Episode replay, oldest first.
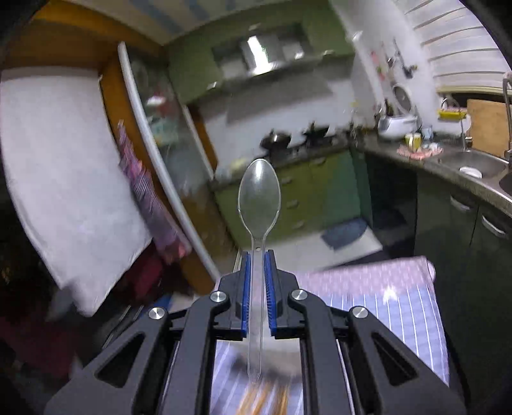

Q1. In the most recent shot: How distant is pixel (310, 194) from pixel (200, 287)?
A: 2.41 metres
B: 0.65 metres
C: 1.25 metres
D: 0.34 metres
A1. C: 1.25 metres

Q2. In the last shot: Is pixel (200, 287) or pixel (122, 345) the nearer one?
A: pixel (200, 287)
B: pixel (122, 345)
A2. B: pixel (122, 345)

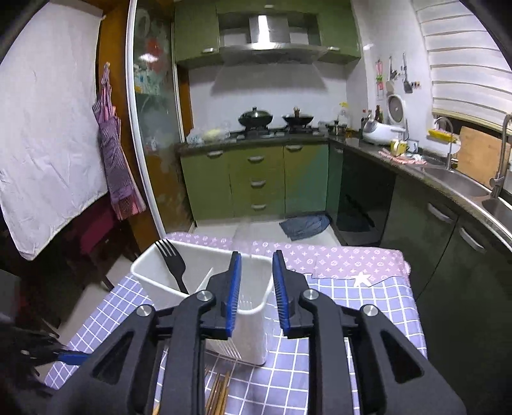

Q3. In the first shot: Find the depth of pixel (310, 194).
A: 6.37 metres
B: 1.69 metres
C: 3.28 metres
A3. B: 1.69 metres

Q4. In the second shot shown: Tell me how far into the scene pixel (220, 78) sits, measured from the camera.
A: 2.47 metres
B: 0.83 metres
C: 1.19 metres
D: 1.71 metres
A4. D: 1.71 metres

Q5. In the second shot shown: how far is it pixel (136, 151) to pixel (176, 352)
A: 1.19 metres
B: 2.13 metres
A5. A: 1.19 metres

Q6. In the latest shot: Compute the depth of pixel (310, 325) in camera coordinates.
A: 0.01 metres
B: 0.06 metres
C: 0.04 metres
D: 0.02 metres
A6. B: 0.06 metres

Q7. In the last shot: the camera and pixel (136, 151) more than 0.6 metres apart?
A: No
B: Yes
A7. B: Yes

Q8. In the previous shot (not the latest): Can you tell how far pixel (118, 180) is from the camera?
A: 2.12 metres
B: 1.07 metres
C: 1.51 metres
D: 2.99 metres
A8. B: 1.07 metres

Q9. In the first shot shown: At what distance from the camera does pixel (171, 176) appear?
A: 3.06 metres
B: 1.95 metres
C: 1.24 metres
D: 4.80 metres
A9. C: 1.24 metres

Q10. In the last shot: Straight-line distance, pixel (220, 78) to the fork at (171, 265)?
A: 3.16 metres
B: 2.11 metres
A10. B: 2.11 metres

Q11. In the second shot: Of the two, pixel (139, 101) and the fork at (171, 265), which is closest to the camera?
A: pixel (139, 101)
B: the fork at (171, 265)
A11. B: the fork at (171, 265)

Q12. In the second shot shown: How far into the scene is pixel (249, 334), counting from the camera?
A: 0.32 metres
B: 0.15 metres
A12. B: 0.15 metres

